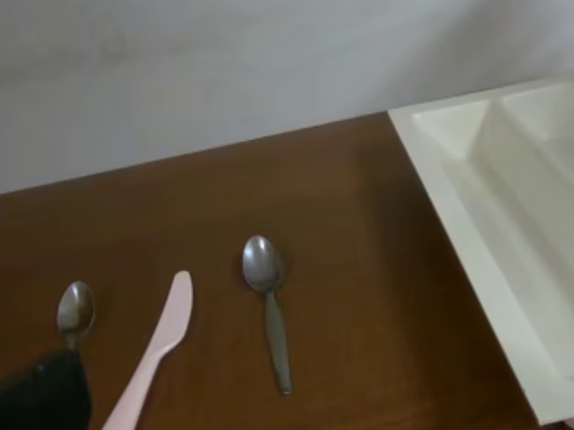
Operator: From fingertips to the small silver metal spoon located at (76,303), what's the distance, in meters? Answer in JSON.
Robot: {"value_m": 0.367}
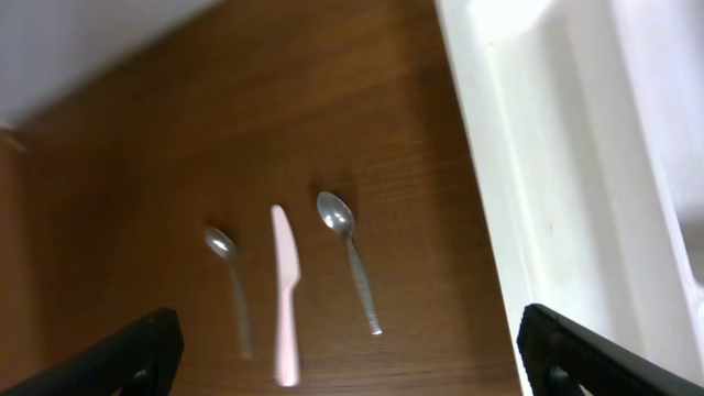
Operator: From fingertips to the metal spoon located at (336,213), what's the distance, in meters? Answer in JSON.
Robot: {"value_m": 0.221}
